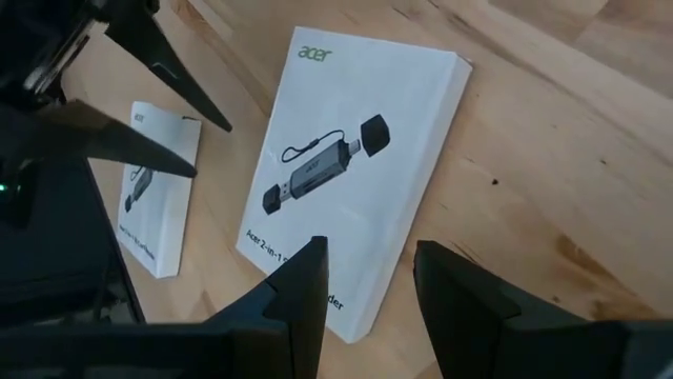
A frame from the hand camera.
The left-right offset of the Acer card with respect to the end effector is 0.9 cm left.
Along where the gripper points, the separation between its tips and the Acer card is 3.1 cm.
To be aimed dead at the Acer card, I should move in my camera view up.
